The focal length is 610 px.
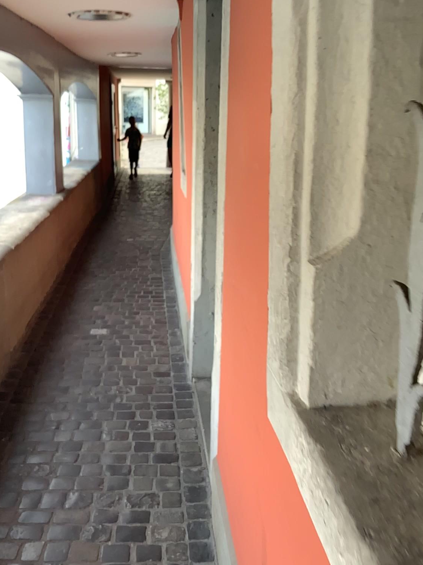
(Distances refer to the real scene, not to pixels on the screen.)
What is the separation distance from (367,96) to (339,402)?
494 mm

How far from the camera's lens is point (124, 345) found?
3742mm

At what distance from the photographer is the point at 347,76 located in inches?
35.6

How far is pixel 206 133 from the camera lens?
9.62ft

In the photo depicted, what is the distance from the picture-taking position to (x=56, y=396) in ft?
10.1

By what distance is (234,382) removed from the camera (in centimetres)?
157

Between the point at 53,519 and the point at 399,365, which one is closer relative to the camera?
the point at 399,365

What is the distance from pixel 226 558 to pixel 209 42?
2143 mm

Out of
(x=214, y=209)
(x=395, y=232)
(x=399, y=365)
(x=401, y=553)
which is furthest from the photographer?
(x=214, y=209)

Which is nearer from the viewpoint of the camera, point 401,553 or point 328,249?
point 401,553

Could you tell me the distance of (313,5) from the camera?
0.90m

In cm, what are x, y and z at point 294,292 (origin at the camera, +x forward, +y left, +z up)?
(103, -14, -2)

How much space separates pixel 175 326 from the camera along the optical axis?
161 inches

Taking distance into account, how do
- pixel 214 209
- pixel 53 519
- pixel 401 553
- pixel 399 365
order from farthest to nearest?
pixel 214 209
pixel 53 519
pixel 399 365
pixel 401 553

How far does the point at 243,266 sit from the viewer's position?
1465mm

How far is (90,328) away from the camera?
13.2ft

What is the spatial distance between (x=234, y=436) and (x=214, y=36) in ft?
6.11

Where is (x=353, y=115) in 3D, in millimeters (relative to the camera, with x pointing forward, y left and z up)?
(913, -210, 246)

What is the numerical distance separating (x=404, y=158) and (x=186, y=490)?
181 centimetres

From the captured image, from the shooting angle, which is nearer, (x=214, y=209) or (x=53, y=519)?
(x=53, y=519)

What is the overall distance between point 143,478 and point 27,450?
0.55m

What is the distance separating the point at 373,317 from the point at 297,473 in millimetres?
285

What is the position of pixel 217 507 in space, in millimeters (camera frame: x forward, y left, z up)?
(2249, -22, -836)
